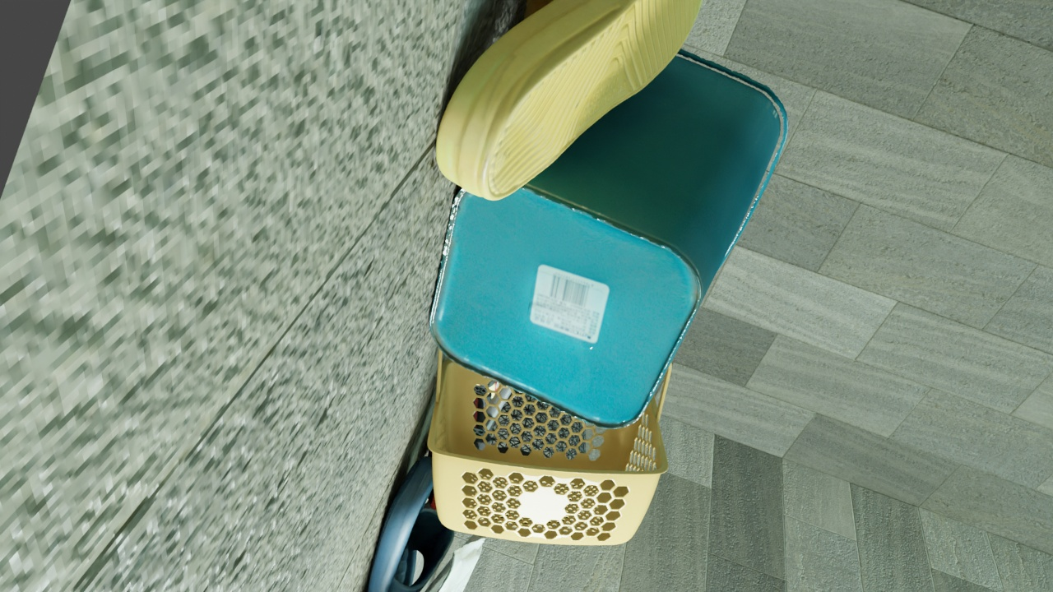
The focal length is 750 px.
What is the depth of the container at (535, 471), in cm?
61.3
